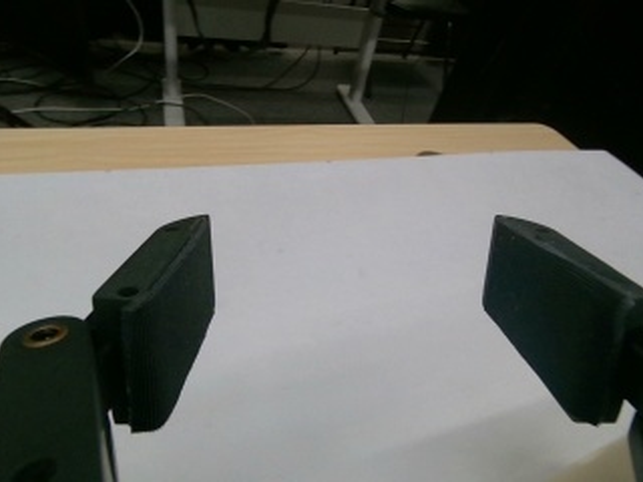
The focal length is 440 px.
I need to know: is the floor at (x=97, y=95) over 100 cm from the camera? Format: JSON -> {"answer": true}
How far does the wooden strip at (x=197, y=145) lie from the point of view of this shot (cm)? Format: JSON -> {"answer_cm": 43.7}
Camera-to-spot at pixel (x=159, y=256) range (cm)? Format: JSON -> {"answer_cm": 8.5}
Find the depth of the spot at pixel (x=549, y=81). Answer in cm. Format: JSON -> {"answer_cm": 121.3}
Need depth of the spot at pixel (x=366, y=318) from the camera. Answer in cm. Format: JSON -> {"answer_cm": 30.4}
